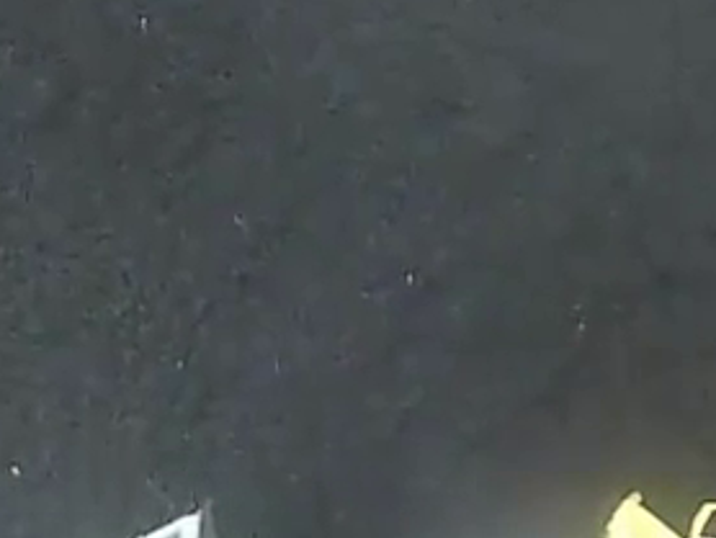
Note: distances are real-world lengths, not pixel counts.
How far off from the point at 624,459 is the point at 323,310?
6.0cm

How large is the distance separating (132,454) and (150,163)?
5.9 cm

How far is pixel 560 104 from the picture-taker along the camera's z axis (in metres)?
0.248

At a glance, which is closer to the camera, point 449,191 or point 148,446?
point 148,446

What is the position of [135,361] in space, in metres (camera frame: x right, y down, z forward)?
(-0.039, 0.016, 0.203)

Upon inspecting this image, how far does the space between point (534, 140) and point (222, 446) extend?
0.093m

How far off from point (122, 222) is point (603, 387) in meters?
0.094

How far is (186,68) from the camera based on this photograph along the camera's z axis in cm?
23.7

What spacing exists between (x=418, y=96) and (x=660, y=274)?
0.198 feet

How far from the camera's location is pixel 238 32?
9.61 inches

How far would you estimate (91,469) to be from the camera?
192mm

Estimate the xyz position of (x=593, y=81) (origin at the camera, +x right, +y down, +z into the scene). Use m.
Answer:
(0.050, -0.040, 0.253)

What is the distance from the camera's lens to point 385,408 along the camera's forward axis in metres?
0.206

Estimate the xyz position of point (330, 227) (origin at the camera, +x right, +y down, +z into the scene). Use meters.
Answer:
(-0.005, -0.008, 0.223)

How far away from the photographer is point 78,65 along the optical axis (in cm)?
23.3

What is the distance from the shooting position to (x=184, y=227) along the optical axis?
218 mm

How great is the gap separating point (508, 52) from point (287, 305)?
80 mm

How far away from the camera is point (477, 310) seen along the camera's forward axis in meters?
0.219

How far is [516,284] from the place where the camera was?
0.224m

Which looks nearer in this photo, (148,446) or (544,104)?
(148,446)
